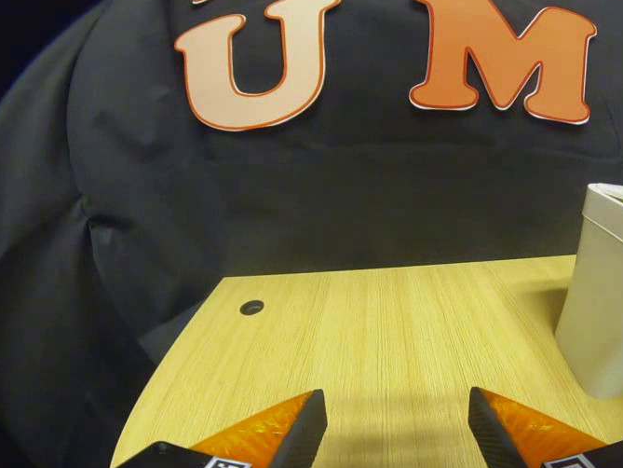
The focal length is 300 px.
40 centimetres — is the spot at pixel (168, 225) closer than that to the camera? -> No.
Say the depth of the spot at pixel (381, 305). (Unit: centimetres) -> 51.7
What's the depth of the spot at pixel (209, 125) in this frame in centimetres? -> 50.1
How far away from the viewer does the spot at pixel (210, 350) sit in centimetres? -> 48.6
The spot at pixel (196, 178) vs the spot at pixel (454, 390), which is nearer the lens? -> spot at pixel (454, 390)
